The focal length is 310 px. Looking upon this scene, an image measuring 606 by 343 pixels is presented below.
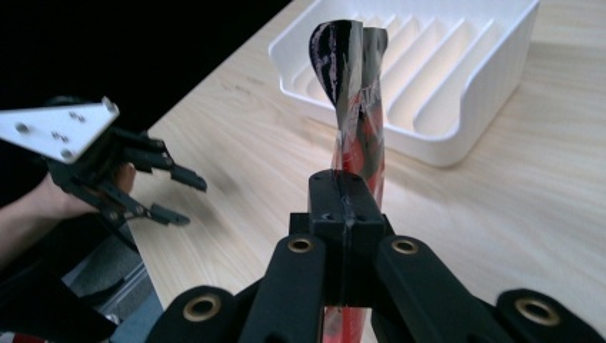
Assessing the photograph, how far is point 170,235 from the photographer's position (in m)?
0.384

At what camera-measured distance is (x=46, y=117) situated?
0.873ft

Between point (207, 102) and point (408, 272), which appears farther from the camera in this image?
point (207, 102)

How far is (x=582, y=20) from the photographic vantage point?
303 mm

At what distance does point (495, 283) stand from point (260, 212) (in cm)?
22.2

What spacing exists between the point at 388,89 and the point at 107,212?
29.8cm

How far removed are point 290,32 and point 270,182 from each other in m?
0.177

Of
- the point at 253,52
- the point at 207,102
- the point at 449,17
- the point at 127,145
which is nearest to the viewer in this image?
the point at 449,17

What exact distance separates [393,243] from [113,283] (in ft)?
5.339

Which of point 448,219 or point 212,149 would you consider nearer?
point 448,219

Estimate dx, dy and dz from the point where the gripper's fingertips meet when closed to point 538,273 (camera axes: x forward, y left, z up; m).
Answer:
(0.090, -0.147, -0.059)

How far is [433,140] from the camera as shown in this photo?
0.776 ft

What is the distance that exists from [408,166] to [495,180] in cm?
7.2

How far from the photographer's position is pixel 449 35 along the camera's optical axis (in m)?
0.280

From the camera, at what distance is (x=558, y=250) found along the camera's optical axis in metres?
0.205

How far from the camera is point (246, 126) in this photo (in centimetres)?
44.8

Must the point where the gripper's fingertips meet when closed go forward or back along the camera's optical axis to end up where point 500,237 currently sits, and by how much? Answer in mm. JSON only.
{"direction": "forward", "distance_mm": 112}

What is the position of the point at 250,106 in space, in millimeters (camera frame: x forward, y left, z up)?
(474, 78, 101)

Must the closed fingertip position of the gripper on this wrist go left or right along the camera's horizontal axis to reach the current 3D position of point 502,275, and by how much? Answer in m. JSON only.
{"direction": "right", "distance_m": 0.128}

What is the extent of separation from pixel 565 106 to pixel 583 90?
0.021 m

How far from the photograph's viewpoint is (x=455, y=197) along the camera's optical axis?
0.838 feet

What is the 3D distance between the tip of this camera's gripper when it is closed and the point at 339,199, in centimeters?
2.2

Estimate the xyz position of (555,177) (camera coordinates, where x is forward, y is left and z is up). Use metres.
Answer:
(0.230, -0.190, -0.004)

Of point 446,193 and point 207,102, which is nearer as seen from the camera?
point 446,193

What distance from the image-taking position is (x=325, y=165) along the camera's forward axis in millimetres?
339

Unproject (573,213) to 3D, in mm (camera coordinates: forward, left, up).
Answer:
(213, -188, -28)

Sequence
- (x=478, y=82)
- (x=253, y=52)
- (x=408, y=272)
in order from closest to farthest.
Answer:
(x=408, y=272) → (x=478, y=82) → (x=253, y=52)
